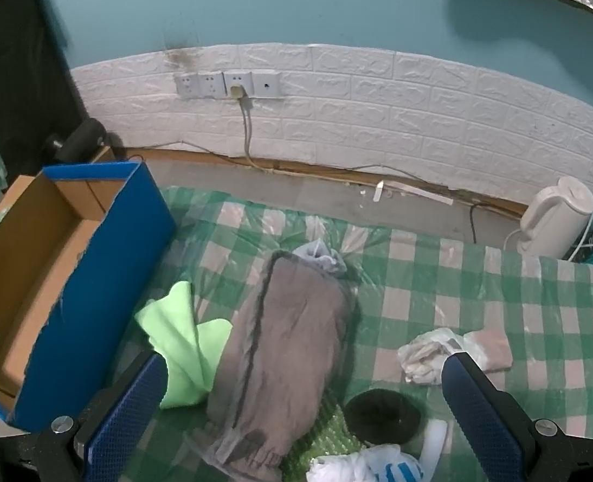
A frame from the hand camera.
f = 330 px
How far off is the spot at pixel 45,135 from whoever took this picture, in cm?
I'd estimate 91.3 cm.
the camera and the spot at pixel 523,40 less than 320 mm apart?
No.
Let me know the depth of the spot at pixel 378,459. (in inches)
The spot at pixel 378,459 sits about 8.6 in away.
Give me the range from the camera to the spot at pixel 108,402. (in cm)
About 7.1 cm.
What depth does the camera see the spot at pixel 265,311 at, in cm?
Roughly 28.0 cm.
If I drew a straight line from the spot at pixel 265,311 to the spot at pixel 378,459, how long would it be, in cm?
~15.7 cm
